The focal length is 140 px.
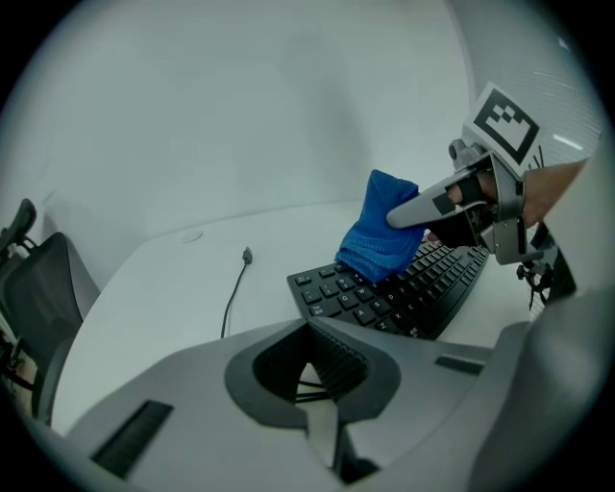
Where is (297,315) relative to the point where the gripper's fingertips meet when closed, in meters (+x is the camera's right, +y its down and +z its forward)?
(-0.019, 0.019, 0.032)

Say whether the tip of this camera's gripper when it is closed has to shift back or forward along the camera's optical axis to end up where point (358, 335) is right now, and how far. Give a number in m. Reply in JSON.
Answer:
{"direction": "back", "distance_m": 0.039}

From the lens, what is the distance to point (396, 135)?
0.481m

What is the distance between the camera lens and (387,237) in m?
0.150

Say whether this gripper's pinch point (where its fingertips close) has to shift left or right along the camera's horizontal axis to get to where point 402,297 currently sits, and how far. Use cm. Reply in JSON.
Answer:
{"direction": "right", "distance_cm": 8.4}

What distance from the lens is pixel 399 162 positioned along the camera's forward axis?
553mm

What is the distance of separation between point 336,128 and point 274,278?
497mm

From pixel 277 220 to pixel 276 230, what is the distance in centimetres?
6.1

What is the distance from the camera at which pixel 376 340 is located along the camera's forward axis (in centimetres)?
6.4

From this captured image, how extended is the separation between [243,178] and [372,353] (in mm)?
444

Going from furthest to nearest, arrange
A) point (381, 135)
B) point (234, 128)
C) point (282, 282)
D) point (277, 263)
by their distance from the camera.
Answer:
point (381, 135)
point (234, 128)
point (277, 263)
point (282, 282)

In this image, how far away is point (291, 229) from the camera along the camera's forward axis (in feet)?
1.047

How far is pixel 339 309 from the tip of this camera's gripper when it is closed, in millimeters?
21

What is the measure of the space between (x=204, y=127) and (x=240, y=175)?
0.164 meters

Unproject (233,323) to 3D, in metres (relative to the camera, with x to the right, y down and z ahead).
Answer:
(-0.077, 0.081, 0.131)

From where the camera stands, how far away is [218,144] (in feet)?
0.970

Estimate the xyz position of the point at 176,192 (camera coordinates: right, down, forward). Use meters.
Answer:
(-0.356, -0.144, 0.299)

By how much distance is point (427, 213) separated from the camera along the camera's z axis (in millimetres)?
108

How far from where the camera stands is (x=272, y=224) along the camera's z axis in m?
0.345

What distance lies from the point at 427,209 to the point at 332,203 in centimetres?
40.6

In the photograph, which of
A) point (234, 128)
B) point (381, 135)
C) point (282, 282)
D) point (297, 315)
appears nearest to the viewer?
point (297, 315)

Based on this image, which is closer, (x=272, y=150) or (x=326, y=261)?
(x=326, y=261)

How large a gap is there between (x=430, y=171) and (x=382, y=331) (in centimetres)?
83.9

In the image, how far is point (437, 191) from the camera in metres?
0.095

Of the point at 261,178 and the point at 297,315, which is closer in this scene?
the point at 297,315

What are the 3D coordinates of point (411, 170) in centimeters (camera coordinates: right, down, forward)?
(53.4, -38.9, 60.4)

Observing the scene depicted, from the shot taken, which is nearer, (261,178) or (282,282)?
(282,282)
